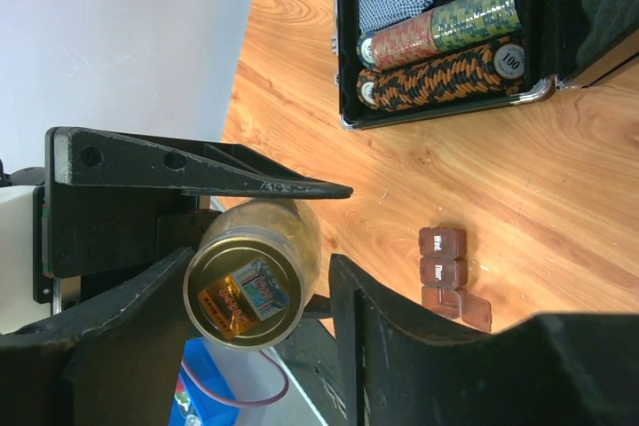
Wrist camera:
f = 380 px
Q: how much do we shift the wrist sideways to center the fingers on the black case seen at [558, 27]
[inches] Leave out the unit. Use signs: + is left.
A: -7.9
Q: I want to know how far the black case is from the camera. [inches] Leave out the unit.
A: 10.2
Q: I want to know the distance between the gripper fingertips and the bottle. [inches] Leave out the unit.
A: 1.1
